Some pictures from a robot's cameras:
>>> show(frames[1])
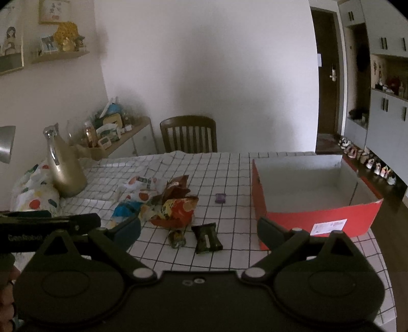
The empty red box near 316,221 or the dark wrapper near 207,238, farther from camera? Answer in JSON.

{"value": "dark wrapper"}

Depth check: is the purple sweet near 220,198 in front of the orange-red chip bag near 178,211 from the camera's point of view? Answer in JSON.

{"value": false}

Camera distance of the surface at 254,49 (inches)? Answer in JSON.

{"value_in": 40.2}

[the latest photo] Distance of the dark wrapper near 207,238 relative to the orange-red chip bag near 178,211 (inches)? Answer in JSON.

{"value_in": 3.5}

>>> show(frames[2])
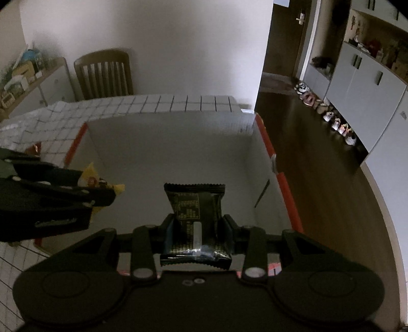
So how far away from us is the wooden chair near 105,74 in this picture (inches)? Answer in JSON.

{"value_in": 37.9}

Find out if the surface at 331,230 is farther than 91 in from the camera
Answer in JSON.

{"value": false}

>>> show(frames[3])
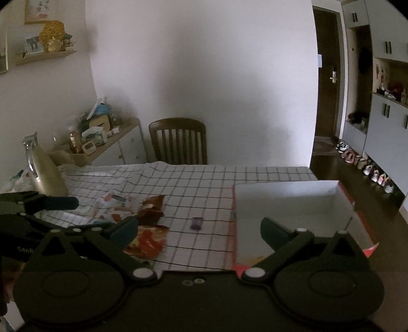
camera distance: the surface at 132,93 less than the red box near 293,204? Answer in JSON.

{"value": false}

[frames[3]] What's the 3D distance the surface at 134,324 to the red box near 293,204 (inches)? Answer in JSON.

{"value_in": 18.5}

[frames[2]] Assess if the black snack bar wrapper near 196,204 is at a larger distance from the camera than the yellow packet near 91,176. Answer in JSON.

{"value": false}

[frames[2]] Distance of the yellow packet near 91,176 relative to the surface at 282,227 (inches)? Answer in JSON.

{"value_in": 7.9}

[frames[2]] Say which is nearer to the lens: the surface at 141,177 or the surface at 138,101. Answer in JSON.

{"value": "surface at 141,177"}

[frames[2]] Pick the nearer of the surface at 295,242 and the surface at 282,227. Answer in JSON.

{"value": "surface at 295,242"}

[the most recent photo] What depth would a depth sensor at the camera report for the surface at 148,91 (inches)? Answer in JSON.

{"value_in": 47.6}

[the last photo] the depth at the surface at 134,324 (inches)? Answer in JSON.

{"value_in": 1.3}

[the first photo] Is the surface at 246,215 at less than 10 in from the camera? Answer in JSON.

{"value": false}

